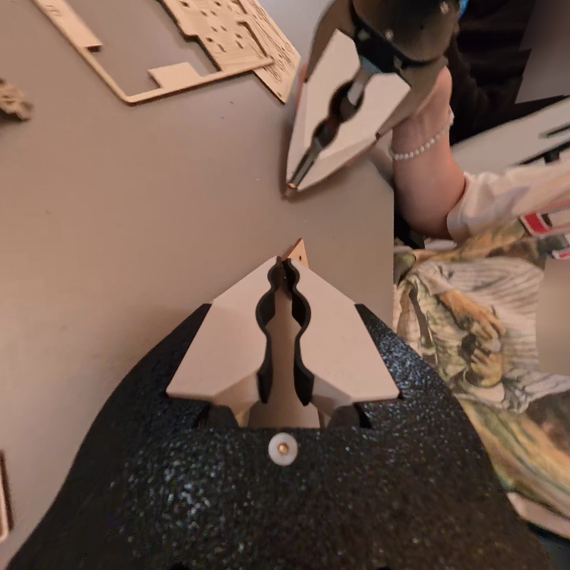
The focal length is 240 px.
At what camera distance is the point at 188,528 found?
4.0 centimetres

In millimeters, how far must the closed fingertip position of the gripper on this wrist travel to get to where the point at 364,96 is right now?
129

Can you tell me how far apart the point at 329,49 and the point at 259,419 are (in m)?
0.243

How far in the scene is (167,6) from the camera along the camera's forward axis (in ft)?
0.510

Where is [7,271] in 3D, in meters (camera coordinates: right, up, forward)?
(-0.101, 0.005, 0.087)

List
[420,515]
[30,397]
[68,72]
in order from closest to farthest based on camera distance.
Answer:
[420,515] → [30,397] → [68,72]

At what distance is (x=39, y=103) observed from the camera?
105mm

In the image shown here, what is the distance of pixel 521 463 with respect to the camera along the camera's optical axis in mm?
211

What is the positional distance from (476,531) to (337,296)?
0.239 ft

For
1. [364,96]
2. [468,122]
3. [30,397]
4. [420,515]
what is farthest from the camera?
[468,122]

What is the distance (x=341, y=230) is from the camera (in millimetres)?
238

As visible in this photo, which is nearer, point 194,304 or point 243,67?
point 194,304

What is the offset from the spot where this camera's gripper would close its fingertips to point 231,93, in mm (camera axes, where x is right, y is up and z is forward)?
(-41, 132, 29)

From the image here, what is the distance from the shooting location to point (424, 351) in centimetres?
27.7

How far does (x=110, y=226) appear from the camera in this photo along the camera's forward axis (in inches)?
4.39

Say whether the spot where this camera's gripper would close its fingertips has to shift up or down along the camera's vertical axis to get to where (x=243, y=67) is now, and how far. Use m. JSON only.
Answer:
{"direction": "up", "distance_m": 0.157}

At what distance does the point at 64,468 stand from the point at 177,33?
24.7 centimetres

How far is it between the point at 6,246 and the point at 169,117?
108mm

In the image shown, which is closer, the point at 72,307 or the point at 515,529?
the point at 515,529

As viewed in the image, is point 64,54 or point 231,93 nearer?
point 64,54

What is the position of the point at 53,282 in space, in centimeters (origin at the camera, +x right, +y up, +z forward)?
(-9.2, 0.1, 9.5)

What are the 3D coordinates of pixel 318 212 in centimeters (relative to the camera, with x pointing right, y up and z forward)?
(3.0, 6.7, 21.9)

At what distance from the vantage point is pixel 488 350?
0.810 ft

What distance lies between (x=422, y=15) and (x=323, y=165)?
0.116 m

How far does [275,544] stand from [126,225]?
12.9 centimetres

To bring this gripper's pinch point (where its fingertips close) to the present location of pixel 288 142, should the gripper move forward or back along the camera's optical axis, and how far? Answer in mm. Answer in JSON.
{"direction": "forward", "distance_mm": 61}

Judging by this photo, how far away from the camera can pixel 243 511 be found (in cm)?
4.2
